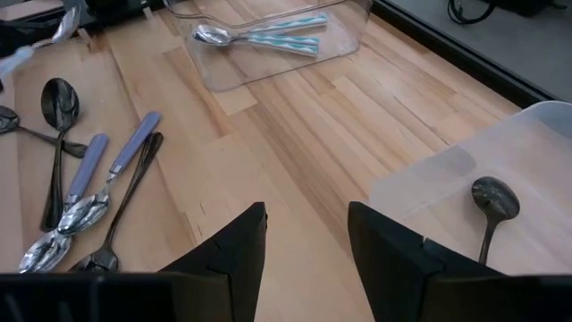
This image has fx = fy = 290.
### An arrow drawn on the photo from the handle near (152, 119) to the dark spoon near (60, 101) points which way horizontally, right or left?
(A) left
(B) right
A

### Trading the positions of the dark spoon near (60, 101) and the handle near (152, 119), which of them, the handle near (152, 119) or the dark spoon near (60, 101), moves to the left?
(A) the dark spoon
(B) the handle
B

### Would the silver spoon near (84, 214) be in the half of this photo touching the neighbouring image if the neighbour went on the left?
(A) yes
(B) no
A

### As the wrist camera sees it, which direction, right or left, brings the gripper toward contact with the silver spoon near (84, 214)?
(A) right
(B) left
B

